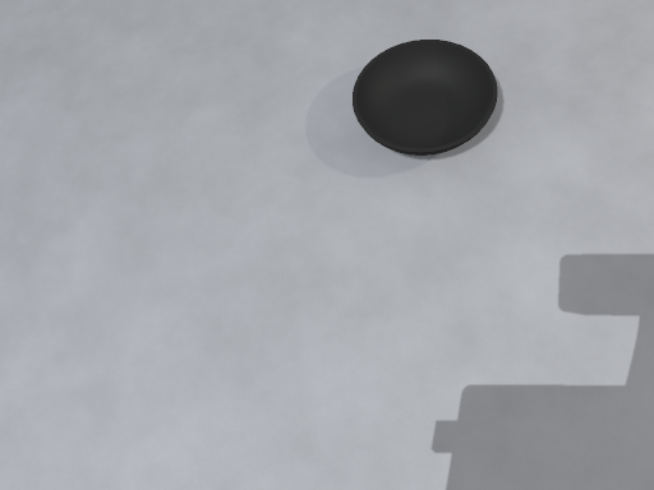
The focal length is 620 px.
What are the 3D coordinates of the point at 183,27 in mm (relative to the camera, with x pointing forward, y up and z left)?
(544, 191, 126)

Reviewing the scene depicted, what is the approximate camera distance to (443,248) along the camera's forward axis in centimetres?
40.9

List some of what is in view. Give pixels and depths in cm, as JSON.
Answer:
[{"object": "bowl", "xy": [424, 97], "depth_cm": 46.3}]

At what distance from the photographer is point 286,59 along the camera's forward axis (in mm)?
508

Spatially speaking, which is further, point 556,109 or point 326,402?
point 556,109

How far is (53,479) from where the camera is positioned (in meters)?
0.380

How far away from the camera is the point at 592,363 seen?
0.362m

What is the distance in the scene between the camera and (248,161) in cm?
46.7

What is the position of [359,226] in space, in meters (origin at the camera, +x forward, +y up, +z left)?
(0.427, 0.013, -0.022)

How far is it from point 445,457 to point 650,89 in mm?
297

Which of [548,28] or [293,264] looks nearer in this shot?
[293,264]

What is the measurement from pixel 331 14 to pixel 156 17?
0.526 ft

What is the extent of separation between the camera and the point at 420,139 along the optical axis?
44.6 cm

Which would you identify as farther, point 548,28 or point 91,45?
point 91,45

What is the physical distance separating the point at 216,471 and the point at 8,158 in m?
0.315

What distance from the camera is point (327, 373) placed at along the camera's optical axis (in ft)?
1.258

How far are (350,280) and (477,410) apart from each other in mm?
114

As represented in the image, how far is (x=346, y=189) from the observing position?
17.39 inches
